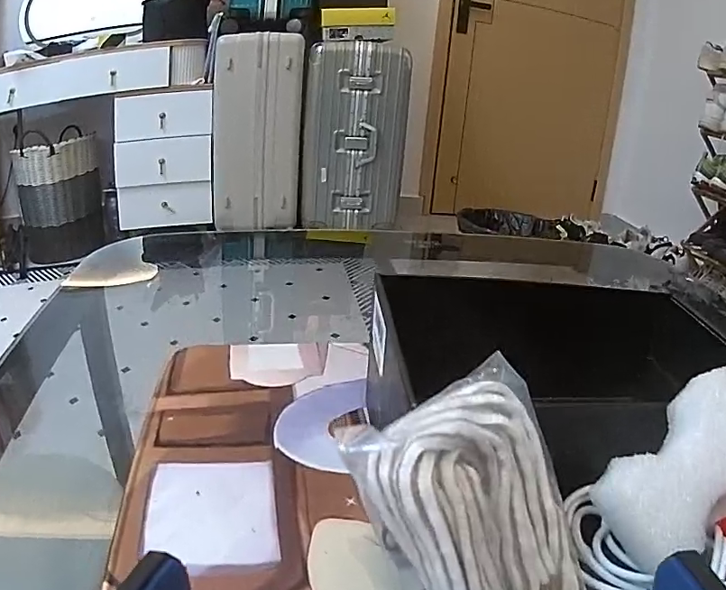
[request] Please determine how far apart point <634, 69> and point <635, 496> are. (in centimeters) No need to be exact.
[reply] about 264 centimeters
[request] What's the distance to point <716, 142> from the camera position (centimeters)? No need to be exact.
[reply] about 162 centimeters
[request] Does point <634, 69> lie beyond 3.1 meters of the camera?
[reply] no
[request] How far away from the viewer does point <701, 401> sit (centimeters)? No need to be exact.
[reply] about 15 centimeters
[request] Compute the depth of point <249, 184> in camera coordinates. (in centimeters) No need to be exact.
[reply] about 190 centimeters
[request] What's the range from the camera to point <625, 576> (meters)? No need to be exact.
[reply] about 0.14 meters
